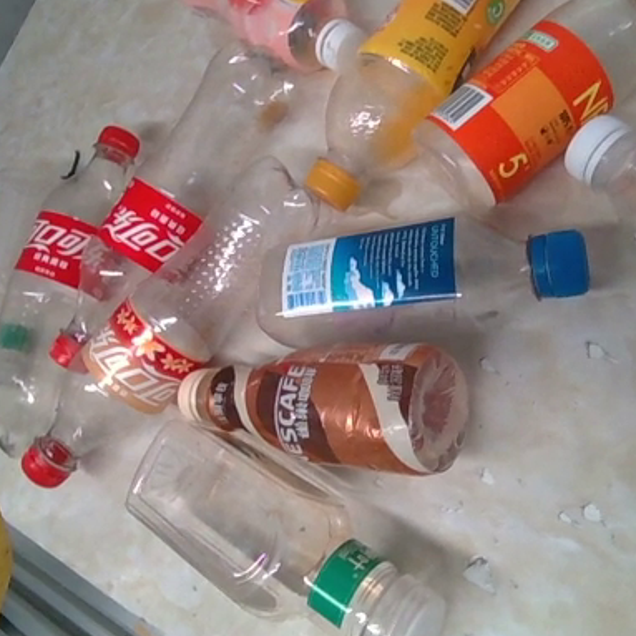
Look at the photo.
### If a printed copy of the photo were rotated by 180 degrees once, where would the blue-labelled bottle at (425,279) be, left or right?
left

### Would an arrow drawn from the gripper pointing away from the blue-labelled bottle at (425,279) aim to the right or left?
left

